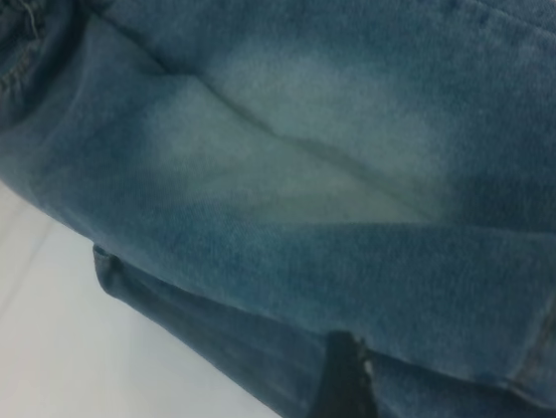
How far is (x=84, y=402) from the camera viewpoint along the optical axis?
349 mm

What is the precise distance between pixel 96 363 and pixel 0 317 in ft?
0.35

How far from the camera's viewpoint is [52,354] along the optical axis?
1.233 ft

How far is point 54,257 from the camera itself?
402mm

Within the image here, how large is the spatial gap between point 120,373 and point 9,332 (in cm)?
11.3

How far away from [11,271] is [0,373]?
0.07 metres

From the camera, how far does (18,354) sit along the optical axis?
394mm

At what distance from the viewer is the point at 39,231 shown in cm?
41.8

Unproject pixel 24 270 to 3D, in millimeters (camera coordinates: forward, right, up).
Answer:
(416, -173, -42)

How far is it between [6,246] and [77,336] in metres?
0.11

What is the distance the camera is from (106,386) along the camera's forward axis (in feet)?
1.12

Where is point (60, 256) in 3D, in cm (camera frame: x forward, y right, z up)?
(39.9, -14.3, -3.1)

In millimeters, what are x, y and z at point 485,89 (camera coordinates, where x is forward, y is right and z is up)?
(255, 87, 50)

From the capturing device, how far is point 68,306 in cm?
38.1

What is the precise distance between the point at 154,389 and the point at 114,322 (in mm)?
51

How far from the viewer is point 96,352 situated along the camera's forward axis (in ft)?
1.16

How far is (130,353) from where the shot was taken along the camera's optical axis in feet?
1.11
